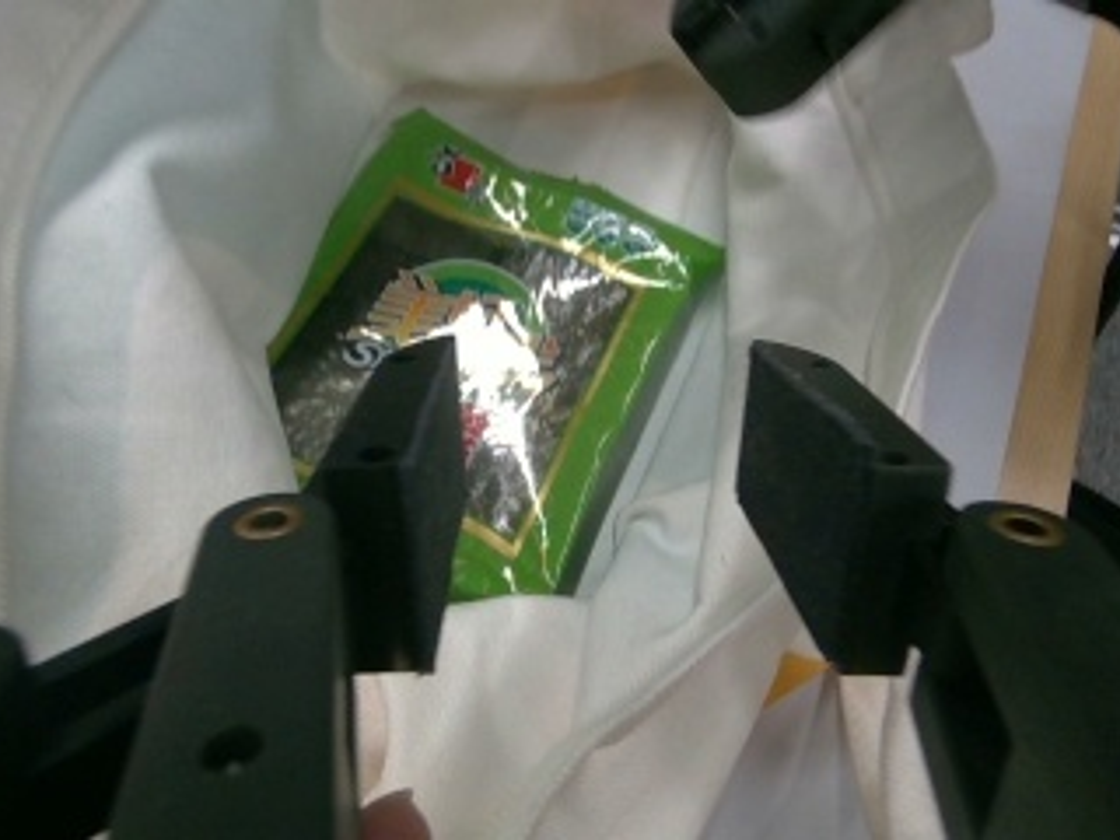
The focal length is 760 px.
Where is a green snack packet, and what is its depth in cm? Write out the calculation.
Location: (484, 253)
Opposite edges: (301, 290), (632, 441)
Size in pixels = √((632 - 301)² + (441 - 290)²) = 364 px
Actual size ≈ 10.3 cm
Depth = focal length × actual size / size in pixels = 760 × 10.3 / 364 = 21.5 cm
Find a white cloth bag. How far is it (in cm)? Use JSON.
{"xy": [96, 148], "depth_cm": 14.6}
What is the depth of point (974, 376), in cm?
25.6
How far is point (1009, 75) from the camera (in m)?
0.326
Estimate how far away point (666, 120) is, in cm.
28.0
